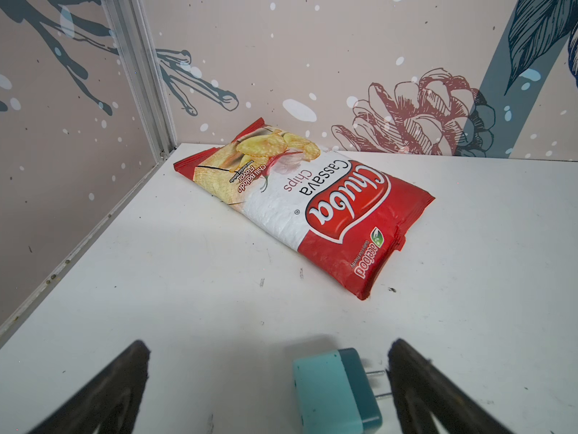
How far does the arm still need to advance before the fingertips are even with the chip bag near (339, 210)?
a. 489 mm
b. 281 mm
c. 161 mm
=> c
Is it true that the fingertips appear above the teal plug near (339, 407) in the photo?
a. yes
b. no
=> a
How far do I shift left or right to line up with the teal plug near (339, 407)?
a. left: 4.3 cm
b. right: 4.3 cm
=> b
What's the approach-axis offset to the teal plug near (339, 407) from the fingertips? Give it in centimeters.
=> 1.7 cm
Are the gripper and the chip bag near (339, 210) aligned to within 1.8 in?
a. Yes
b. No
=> b
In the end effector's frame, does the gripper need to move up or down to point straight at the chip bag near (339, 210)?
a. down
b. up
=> a
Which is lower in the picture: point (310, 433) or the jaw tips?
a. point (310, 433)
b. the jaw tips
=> a
